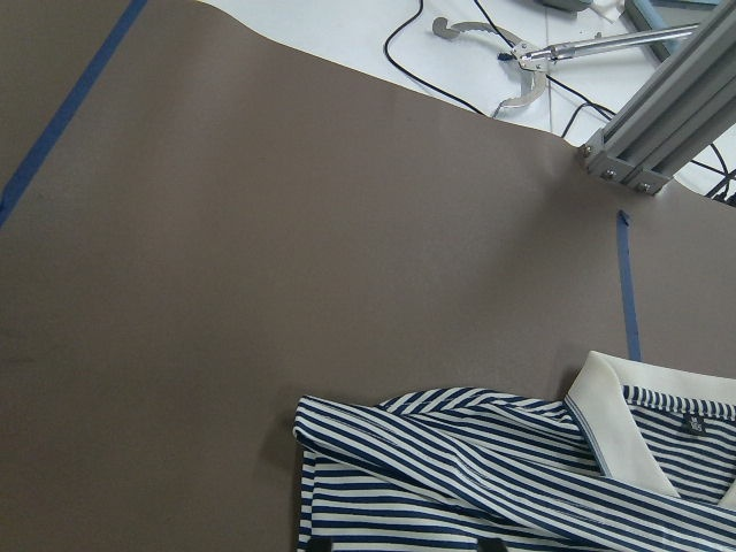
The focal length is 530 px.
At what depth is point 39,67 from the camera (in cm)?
33.8

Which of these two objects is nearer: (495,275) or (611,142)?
(495,275)

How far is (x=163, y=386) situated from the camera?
0.268 m

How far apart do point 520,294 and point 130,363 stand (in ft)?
0.801

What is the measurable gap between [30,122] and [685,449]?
45.5 cm

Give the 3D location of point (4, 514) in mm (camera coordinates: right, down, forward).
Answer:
(-154, 100, 225)

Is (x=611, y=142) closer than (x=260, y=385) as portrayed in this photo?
No

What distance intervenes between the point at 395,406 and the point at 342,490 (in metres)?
0.054

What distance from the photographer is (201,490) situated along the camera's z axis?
251 mm

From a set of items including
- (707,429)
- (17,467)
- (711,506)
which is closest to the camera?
(17,467)

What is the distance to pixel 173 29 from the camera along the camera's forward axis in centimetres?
38.6

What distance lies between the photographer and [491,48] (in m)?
0.680

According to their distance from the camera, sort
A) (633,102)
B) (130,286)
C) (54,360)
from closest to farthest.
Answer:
(54,360) → (130,286) → (633,102)

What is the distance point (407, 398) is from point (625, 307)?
18.9 centimetres

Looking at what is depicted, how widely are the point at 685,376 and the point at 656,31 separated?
57.5 cm

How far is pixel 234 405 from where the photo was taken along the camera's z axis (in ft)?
0.899

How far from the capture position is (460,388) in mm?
314

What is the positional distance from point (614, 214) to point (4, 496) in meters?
0.431

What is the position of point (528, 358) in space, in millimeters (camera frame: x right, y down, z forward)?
(102, 51, 343)

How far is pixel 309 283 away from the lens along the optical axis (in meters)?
0.320

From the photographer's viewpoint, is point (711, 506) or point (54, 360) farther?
point (711, 506)

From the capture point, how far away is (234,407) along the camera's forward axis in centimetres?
27.3

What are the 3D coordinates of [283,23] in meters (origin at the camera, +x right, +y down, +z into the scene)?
(-0.094, -0.284, 0.593)
